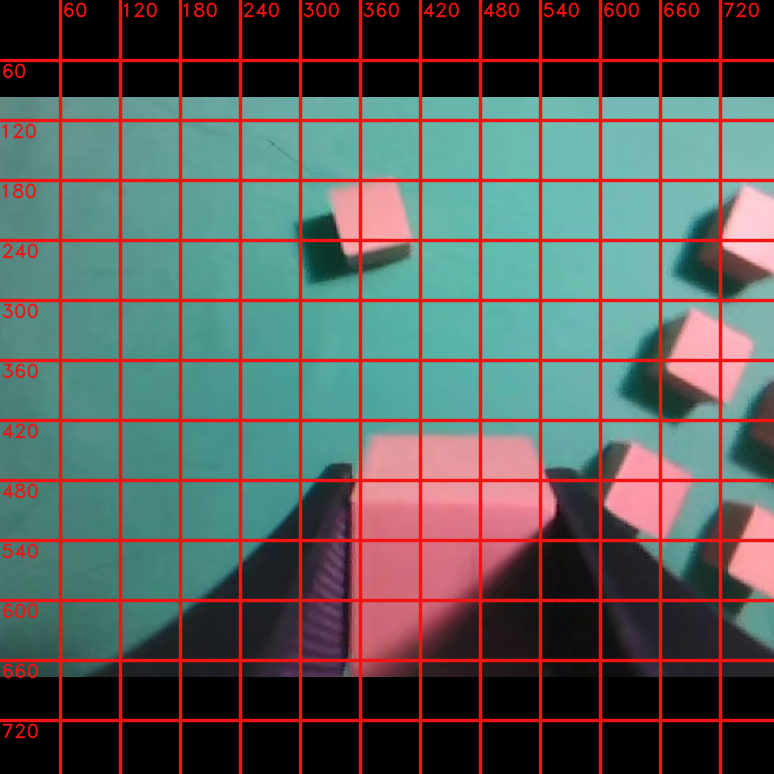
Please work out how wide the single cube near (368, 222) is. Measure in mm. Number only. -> 32
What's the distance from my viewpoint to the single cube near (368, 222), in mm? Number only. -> 311
